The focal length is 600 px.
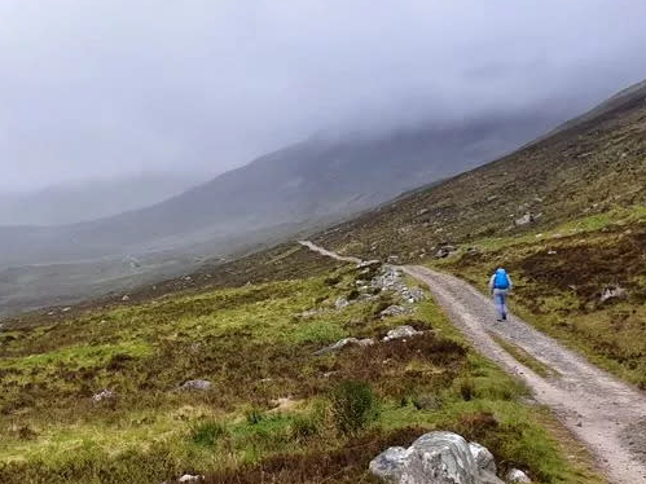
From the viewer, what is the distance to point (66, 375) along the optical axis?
35183 mm

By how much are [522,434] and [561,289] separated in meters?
25.1

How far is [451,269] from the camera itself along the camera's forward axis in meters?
59.0

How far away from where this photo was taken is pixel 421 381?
20.2m

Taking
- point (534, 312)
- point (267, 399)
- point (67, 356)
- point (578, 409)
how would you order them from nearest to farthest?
point (578, 409) < point (267, 399) < point (534, 312) < point (67, 356)

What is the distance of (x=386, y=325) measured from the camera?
107 feet

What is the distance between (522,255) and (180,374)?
113 ft

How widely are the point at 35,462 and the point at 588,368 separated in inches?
753

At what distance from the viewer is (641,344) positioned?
23117 millimetres

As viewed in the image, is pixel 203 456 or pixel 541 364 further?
pixel 541 364

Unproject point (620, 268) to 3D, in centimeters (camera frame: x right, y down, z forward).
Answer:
(1828, 165, 3647)

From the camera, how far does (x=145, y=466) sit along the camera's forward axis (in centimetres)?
1598

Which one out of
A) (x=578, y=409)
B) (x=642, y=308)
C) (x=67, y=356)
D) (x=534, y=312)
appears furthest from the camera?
(x=67, y=356)

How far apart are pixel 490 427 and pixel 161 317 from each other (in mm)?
49457

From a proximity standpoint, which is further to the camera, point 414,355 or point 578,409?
point 414,355

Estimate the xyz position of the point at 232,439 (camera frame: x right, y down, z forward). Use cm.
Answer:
(-254, 556, 1696)

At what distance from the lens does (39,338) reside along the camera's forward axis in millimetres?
59715

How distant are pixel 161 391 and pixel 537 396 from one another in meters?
16.8

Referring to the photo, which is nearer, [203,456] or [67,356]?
[203,456]

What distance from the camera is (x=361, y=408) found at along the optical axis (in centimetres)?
1609

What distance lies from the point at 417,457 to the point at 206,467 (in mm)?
6093

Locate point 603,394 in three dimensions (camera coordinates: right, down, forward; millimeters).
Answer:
(8867, 4807, 18770)

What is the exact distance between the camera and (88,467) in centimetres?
1703
